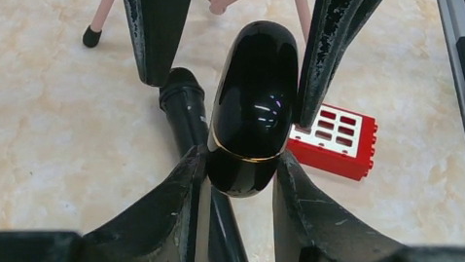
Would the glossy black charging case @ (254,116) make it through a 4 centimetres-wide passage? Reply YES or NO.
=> YES
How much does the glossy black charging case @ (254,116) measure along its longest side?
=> About 5.6 centimetres
